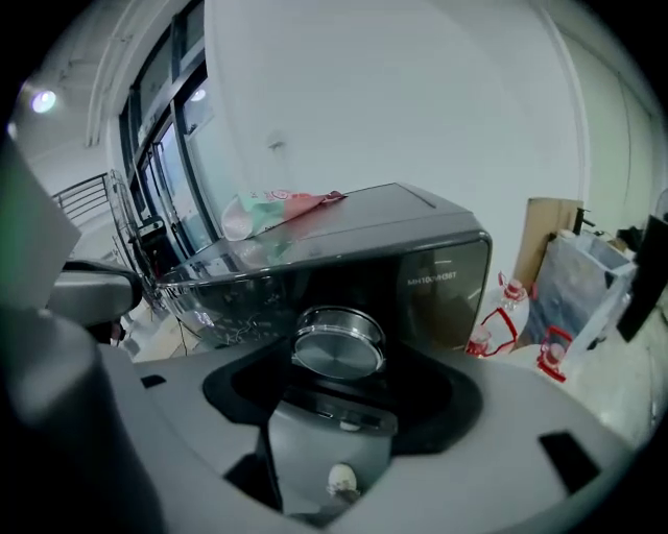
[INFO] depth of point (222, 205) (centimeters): 139.3
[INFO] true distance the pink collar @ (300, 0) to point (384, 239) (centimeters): No pink collar in this image.
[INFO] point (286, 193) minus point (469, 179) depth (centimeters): -29.3
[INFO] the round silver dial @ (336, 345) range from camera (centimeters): 8.6
